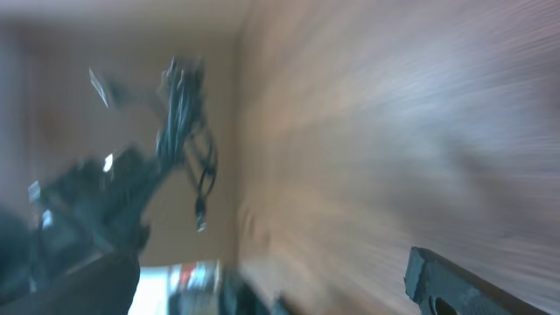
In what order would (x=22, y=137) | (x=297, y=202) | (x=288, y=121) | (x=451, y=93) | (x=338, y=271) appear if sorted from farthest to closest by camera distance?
(x=22, y=137) → (x=288, y=121) → (x=297, y=202) → (x=338, y=271) → (x=451, y=93)

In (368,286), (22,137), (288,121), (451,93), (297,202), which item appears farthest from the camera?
(22,137)

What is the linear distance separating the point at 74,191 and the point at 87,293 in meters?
0.224

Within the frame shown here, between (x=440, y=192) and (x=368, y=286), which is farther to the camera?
(x=368, y=286)

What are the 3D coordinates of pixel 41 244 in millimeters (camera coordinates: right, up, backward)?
(-203, -76, -242)

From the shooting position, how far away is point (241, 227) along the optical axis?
0.931 m

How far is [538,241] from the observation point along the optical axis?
0.611 ft

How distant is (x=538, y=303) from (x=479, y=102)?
14.4 centimetres

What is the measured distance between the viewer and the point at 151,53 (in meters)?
0.917

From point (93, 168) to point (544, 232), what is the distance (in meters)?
0.365

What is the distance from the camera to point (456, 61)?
0.238m

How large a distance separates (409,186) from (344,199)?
4.54 inches

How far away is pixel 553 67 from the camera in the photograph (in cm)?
17.8

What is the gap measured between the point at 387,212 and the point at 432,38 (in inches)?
7.09

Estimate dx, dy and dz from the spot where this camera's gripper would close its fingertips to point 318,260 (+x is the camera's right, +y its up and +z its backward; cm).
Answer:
(6.7, -13.2, -36.1)

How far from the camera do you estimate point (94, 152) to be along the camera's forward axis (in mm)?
856

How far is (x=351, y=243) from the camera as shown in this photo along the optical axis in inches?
14.80

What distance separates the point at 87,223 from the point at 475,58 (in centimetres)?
34.2

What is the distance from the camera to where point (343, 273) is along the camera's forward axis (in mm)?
394

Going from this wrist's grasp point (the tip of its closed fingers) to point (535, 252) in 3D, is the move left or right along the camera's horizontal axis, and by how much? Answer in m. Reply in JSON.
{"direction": "right", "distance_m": 0.172}

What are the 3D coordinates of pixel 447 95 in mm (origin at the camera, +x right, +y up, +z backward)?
(149, 53, -246)

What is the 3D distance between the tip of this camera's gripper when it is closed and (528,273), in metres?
0.201

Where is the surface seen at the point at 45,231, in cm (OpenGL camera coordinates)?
(-20.0, -6.4, -24.2)

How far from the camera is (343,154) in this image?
39.1 cm

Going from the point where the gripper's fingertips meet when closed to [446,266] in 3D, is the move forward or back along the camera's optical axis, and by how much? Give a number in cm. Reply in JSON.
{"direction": "back", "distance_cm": 1.8}

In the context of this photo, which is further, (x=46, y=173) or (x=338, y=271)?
(x=46, y=173)

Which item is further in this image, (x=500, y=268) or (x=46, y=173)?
(x=46, y=173)
